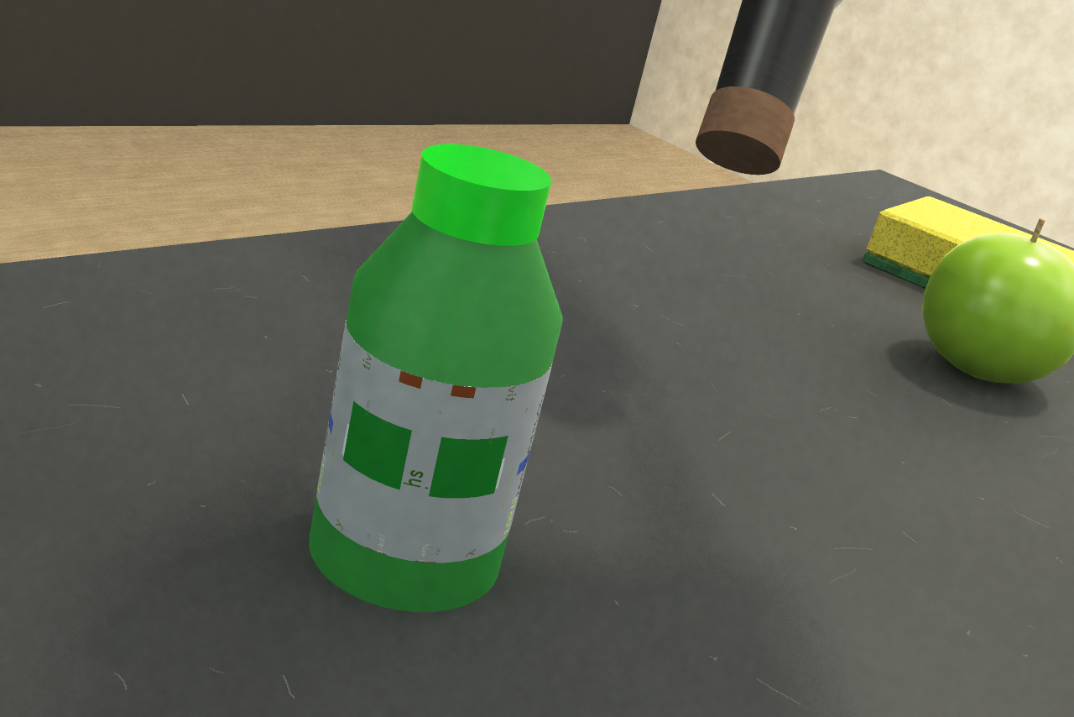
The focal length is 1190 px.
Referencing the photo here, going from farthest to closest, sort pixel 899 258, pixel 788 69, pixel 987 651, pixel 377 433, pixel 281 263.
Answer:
pixel 899 258, pixel 281 263, pixel 788 69, pixel 987 651, pixel 377 433

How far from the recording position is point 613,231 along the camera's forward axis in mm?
595

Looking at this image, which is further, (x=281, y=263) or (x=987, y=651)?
(x=281, y=263)

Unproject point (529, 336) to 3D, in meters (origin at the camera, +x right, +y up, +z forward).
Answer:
(-0.002, 0.005, 0.267)

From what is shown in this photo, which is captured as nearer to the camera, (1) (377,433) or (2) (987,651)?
(1) (377,433)

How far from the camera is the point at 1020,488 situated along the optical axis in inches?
17.00

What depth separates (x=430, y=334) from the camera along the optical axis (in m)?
0.259

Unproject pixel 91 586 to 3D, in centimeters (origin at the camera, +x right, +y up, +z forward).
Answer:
(-10.2, -5.2, 27.3)

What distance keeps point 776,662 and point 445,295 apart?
13.1cm

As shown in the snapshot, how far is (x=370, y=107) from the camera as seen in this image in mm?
3263

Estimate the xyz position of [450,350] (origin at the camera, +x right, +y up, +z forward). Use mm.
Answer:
(-19, 2, 260)

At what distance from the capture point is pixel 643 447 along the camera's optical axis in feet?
1.296

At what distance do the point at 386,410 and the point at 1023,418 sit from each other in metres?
0.326

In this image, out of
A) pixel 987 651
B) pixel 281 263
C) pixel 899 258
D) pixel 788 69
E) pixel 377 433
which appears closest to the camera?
pixel 377 433

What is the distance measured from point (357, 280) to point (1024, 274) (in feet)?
1.059

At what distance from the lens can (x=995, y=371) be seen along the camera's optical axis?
501 mm

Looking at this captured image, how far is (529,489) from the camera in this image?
35.4cm

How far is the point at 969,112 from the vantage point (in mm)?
3138

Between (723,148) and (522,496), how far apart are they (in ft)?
0.471

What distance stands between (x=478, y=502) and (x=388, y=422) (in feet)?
0.099

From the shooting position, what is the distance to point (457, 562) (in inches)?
11.34

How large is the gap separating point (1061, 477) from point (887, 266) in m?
0.209
